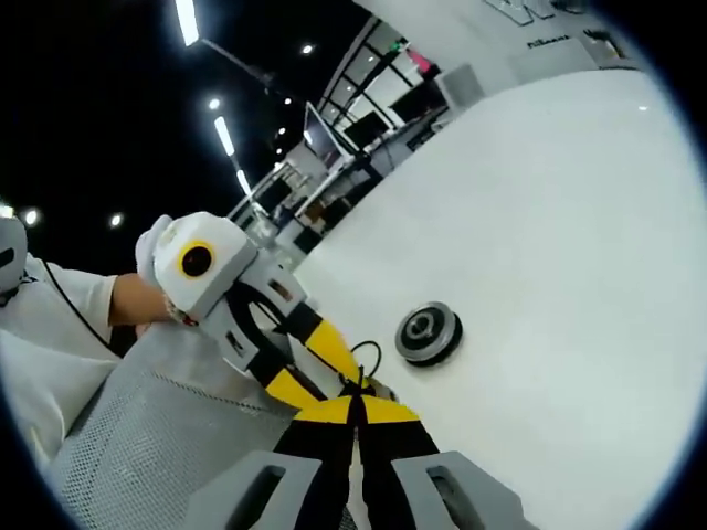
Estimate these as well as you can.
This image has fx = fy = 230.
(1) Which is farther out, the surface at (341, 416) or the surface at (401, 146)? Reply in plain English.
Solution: Of the surface at (341, 416) and the surface at (401, 146), the more remote from the camera is the surface at (401, 146).
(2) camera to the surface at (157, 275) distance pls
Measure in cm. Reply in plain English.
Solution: The range from the camera to the surface at (157, 275) is 11.2 cm.
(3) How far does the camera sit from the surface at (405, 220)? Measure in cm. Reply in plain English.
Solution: The estimated depth of the surface at (405, 220) from the camera is 32.4 cm.
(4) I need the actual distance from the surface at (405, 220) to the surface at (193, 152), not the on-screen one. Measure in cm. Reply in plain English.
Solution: Between the surface at (405, 220) and the surface at (193, 152), the distance is 347.4 cm.
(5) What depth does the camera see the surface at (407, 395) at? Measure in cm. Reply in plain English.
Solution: The depth of the surface at (407, 395) is 13.1 cm.
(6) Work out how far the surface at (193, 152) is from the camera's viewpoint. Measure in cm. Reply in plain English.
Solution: From the look of it, the surface at (193, 152) is 228.8 cm from the camera.
